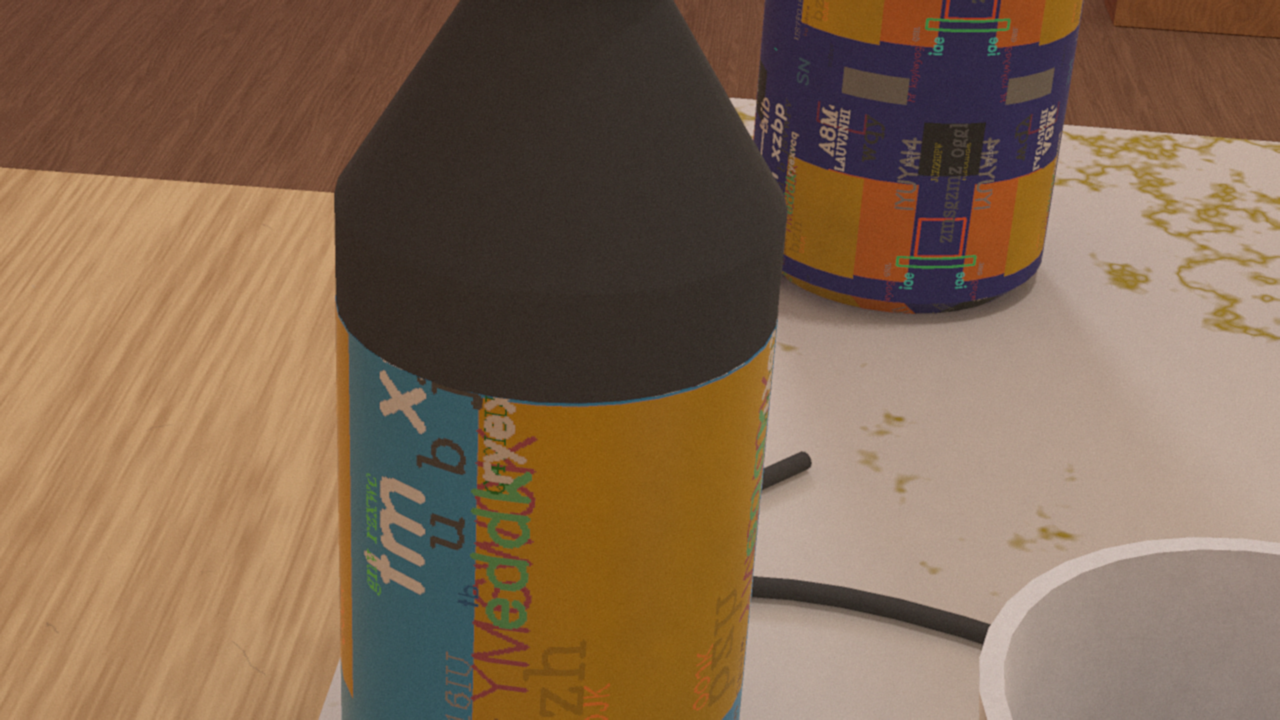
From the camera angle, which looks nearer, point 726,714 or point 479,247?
point 479,247

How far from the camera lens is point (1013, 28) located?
20.52 inches

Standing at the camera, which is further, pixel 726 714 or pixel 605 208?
pixel 726 714

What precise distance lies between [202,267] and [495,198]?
293 millimetres

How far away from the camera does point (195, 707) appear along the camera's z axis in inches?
15.68

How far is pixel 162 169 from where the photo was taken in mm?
2551

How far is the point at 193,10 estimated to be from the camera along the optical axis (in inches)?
120.79

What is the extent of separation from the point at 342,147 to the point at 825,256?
2.15m

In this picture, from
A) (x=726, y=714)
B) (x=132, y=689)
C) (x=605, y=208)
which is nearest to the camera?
(x=605, y=208)

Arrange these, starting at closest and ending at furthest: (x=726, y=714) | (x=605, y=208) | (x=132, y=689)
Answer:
(x=605, y=208) → (x=726, y=714) → (x=132, y=689)

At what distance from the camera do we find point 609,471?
30.3 centimetres

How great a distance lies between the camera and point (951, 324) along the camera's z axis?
55.7cm

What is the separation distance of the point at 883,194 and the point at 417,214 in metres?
0.26

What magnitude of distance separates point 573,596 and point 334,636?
0.401ft

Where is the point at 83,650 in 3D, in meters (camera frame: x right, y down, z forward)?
(-0.110, 0.057, 0.412)

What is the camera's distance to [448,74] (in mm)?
297

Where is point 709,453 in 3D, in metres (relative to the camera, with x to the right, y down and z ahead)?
(0.010, 0.014, 0.311)

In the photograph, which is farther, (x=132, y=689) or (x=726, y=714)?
(x=132, y=689)

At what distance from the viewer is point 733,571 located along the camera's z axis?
12.99 inches

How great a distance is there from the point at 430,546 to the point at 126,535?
6.20 inches

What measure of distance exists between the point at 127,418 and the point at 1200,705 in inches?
11.25

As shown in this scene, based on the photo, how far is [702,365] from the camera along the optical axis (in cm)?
30.2

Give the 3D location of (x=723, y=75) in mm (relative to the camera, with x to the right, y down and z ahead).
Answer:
(118, -401, 2949)
